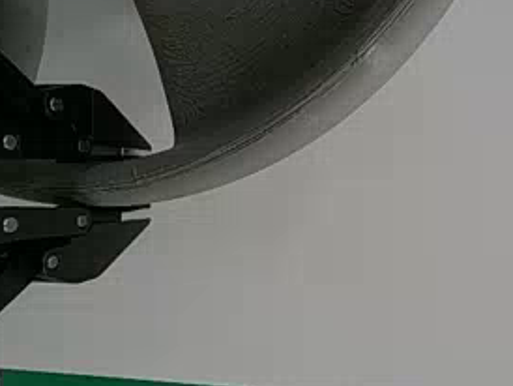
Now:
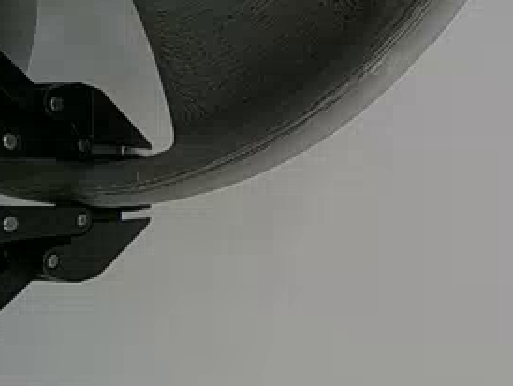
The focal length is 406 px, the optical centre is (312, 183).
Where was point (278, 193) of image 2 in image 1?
[295, 210]
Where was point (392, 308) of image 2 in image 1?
[401, 310]
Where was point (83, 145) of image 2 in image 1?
on the gripper
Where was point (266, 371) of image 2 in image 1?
[290, 372]
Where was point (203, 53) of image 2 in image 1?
moved
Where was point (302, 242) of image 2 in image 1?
[318, 253]
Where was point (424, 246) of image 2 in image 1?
[428, 253]
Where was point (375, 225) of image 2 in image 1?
[383, 236]
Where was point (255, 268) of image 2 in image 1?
[277, 278]
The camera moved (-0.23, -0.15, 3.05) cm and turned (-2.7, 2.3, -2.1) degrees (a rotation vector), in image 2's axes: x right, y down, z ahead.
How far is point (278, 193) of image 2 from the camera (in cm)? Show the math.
Match in image 1: (295, 210)
Lens distortion: small
Without the rotation = (295, 210) rotated by (2.7, -2.3, 2.1) degrees = (278, 190)
Parallax in y = 190 - 193 = -3 px, too small to triangulate
Depth by eye ≈ 24.0 cm
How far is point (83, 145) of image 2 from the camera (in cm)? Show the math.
Match in image 1: it moves with the camera, so can't triangulate
Depth by eye ≈ 12.2 cm
